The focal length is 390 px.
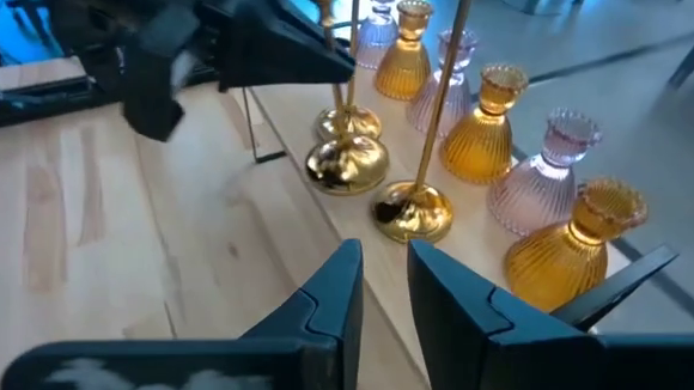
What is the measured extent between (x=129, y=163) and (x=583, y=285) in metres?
0.56

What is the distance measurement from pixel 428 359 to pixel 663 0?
4458 mm

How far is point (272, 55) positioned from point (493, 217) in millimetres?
220

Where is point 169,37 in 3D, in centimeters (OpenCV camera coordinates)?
(-7.1, -6.3, 15.6)

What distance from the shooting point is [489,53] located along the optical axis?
251.9cm

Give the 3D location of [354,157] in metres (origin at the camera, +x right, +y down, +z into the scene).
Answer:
(0.007, -0.033, 0.341)

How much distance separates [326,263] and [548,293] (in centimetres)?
22.9

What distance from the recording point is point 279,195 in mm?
525

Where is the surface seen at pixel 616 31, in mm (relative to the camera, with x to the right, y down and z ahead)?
(1998, -1208, 2790)

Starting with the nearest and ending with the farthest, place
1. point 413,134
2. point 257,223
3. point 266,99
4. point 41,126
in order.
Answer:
point 413,134, point 266,99, point 257,223, point 41,126

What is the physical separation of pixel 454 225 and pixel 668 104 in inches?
104.13

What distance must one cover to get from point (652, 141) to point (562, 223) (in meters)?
2.25

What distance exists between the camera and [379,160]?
13.70 inches

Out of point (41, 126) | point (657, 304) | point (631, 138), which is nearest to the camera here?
point (41, 126)

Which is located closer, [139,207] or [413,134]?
[413,134]

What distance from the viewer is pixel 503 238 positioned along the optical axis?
311 mm

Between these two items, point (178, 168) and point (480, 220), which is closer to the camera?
point (480, 220)

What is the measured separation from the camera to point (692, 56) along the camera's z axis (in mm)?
2239

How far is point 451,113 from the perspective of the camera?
0.38 m

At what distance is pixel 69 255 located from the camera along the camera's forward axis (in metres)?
0.45

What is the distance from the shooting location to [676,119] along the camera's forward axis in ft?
6.87

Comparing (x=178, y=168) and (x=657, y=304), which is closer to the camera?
(x=178, y=168)

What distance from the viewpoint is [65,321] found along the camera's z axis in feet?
1.31
